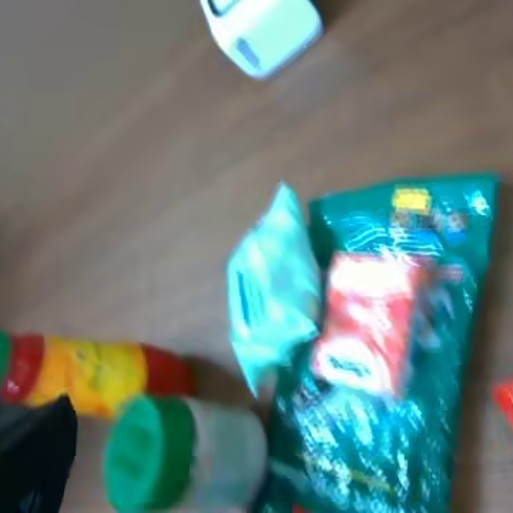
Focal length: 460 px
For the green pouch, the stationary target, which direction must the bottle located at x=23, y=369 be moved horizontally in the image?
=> Right.
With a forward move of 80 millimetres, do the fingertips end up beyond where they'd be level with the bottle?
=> No.
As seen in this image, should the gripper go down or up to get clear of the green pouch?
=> Up.
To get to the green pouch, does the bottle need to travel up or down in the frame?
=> Down.
